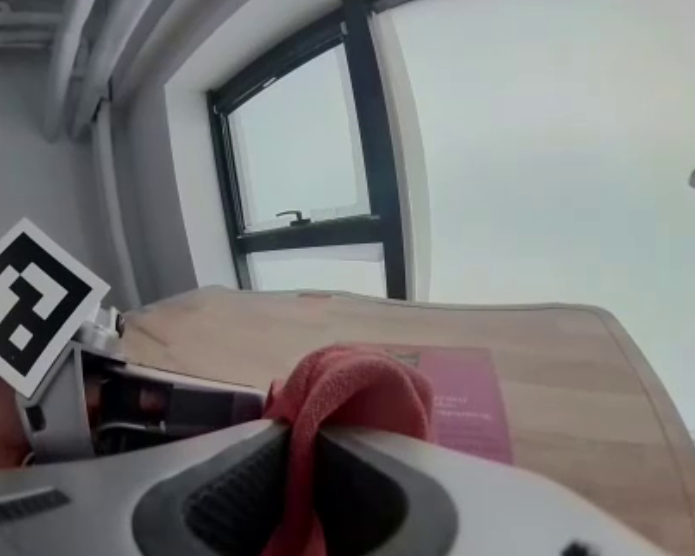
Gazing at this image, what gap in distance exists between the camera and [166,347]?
0.47 m

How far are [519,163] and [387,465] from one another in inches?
37.99

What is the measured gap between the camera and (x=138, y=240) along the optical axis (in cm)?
148.8

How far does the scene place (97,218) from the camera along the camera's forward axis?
1.42 metres

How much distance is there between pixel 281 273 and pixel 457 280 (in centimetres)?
87.6

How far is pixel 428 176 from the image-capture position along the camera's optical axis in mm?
910

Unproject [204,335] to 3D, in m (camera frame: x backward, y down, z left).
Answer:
(-0.517, 0.130, 0.318)

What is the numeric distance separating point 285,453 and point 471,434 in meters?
0.12

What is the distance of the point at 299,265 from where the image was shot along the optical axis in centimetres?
130.0

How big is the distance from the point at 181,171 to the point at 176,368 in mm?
1151

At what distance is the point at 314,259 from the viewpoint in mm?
1239

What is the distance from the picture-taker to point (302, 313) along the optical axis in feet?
1.98

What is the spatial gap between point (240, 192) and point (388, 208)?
35.23 inches

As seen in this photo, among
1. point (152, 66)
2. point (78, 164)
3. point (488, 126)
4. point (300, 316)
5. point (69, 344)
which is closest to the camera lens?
point (69, 344)

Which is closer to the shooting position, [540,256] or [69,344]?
[69,344]

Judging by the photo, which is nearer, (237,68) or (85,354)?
(85,354)

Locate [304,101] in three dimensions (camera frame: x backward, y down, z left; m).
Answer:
(-1.035, -0.793, 0.167)

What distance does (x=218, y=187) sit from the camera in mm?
1299

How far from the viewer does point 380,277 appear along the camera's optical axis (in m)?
1.08

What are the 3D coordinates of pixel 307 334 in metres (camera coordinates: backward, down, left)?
(-0.484, 0.107, 0.074)

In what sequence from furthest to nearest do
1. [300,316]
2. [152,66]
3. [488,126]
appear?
[152,66] → [488,126] → [300,316]

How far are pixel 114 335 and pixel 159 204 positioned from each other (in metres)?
1.56
